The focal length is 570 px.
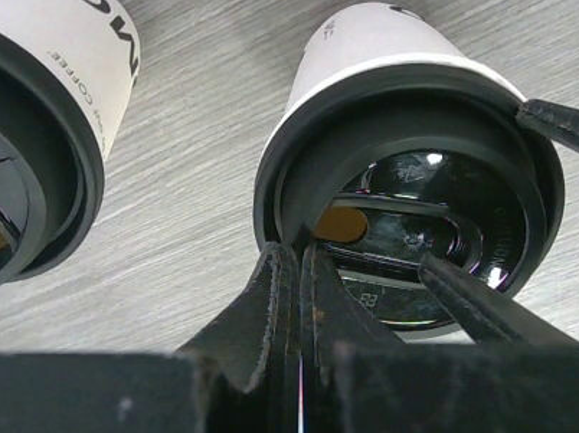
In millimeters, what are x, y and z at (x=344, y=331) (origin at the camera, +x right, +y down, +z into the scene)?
(9, 18, 88)

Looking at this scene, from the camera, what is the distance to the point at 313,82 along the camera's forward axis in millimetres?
154

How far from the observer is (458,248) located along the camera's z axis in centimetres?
15.9

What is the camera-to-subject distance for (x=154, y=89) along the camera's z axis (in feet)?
0.88

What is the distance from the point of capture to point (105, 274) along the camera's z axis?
1.103 feet

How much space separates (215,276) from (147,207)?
58 millimetres

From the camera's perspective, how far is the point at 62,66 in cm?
16.8

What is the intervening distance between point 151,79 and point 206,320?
158 millimetres

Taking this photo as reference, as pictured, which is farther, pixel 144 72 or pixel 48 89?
pixel 144 72

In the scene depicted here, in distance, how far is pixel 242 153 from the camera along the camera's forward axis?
28.6 cm

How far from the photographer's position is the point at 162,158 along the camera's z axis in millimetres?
289

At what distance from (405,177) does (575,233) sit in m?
0.21

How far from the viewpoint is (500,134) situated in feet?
0.47

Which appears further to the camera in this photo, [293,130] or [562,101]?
[562,101]

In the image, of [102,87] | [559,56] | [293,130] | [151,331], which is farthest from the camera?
[151,331]

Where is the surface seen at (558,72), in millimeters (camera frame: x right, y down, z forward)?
(125, -67, 255)

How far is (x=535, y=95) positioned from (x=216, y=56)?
15.1 cm

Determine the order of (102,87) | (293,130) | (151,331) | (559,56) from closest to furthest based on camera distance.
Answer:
(293,130) < (102,87) < (559,56) < (151,331)

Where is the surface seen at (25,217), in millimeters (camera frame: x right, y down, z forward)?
(-73, 0, 159)

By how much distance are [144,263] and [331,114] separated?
0.701 feet

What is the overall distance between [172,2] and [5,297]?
21.5 centimetres

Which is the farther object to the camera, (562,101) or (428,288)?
(562,101)

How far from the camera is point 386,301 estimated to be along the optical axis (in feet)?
0.56
